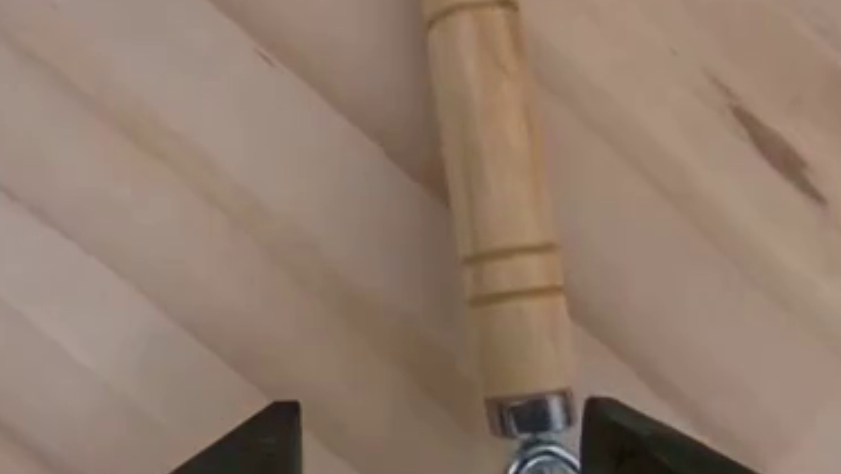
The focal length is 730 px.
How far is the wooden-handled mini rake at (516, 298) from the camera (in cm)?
12.0
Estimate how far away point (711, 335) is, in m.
0.148
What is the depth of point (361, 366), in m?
0.146
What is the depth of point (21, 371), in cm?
14.4
